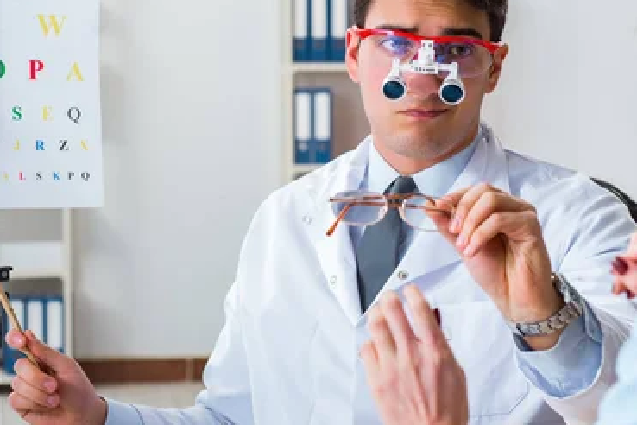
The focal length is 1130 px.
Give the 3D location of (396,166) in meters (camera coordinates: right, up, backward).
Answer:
(0.13, 0.08, -1.89)

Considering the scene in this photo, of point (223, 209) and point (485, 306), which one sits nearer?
point (485, 306)

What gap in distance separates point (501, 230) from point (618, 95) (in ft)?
11.2

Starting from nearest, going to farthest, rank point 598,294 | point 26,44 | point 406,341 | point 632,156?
point 406,341, point 598,294, point 26,44, point 632,156

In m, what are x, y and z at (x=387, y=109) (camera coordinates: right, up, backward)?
(0.11, 0.17, -1.82)

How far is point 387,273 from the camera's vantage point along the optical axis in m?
1.78

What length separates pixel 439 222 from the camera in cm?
136

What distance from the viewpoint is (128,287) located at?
479 cm

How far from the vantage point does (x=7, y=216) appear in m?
4.70

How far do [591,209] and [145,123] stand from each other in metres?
3.19

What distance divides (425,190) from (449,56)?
0.23 m

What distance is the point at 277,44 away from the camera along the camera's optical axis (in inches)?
187

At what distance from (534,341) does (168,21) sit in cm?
355

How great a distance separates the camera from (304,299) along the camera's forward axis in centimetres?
180

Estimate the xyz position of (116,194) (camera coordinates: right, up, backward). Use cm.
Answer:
(-84, 8, -474)

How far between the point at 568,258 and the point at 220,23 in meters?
3.19

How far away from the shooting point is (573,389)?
1.40 m

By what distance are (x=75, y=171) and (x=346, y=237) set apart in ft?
1.76

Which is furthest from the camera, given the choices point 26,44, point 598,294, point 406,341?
point 26,44

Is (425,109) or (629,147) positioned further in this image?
(629,147)

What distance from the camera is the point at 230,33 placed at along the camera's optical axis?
15.4 ft

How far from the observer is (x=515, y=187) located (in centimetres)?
185

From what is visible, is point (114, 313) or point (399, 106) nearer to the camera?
point (399, 106)
